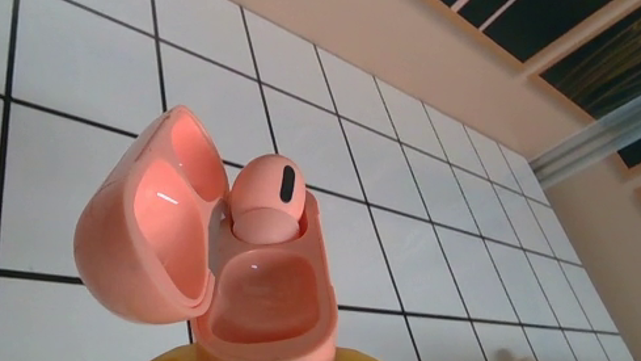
[request] To grab the lid near (142, 234) from the side while staying clear of the seated earbud near (268, 198), approach from its right or left side, camera's view?
[reply] left
[request] Towing the seated earbud near (268, 198) and the lid near (142, 234) away from the lens together, is the lid near (142, 234) the trailing one?
[reply] yes
[request] Suppose the lens is sharp at the distance of the lid near (142, 234). Is the seated earbud near (268, 198) blurry from being in front of the focus or behind the focus?
[reply] behind the focus
[request] If the lid near (142, 234) tows the seated earbud near (268, 198) behind it, which way is the pair heading in the image, left or right?
[reply] left
